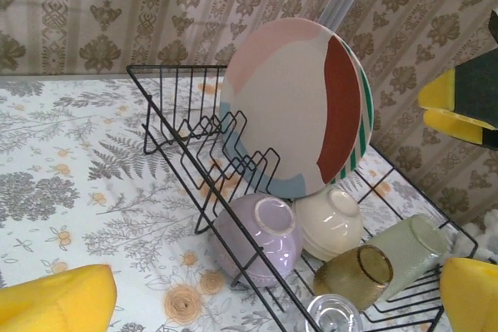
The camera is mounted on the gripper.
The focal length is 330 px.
[request] If the photo were mistakenly rotated 180 degrees and then flipped left-to-right, which side of centre would the green-striped plate @ 363,116 be on, right or left?
(1) right
(2) left
[reply] 1
[request] Which of right or left would make the claim 'the pale-green cup @ 412,245 isn't on the gripper's ___' a lie, judging by the camera view?
(1) left
(2) right
[reply] 2
